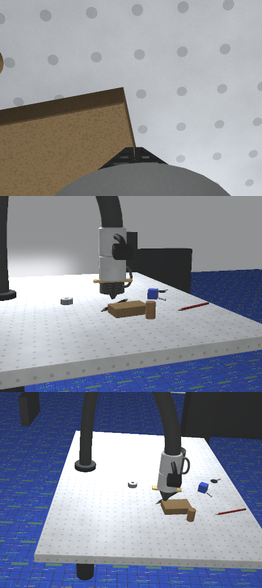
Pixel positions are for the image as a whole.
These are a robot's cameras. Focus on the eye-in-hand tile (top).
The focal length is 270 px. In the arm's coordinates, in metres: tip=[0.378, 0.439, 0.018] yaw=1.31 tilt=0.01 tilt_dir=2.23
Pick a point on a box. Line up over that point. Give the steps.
Box: pixel (46, 145)
Where the gripper would land: (131, 108)
Gap right in the picture ≈ -0.049 m
Gap up in the picture ≈ -0.011 m
Picture right, in the arm's axes = (cos(yaw), sin(yaw)) = (cos(1.31), sin(1.31)) = (0.258, 0.966)
Picture up, in the arm's axes = (-sin(yaw), cos(yaw)) = (-0.966, 0.258)
Move = gap right × picture right + gap up × picture up = -0.049 × (0.258, 0.966) + (-0.011) × (-0.966, 0.258) = (-0.002, -0.050) m
New position = tip + move = (0.378, 0.439) + (-0.002, -0.050) = (0.376, 0.389) m
Distance to move = √((-0.002)² + (-0.050)²) = 0.050 m
Lined up to begin with (within 0.02 m)? 0.050 ≥ 0.02, so no
